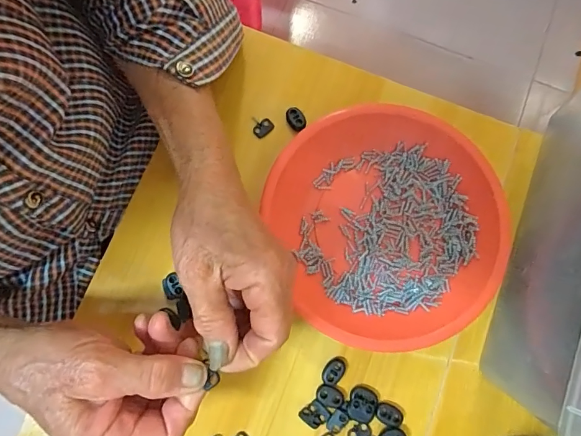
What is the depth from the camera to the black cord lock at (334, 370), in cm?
31.9
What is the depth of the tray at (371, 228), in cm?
33.2
